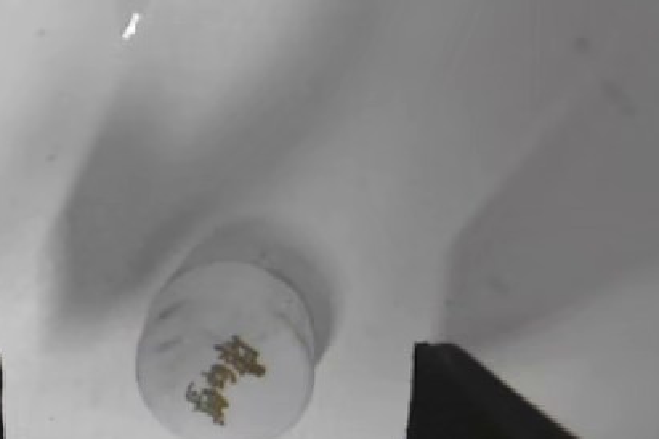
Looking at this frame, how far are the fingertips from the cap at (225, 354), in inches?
0.3 inches.
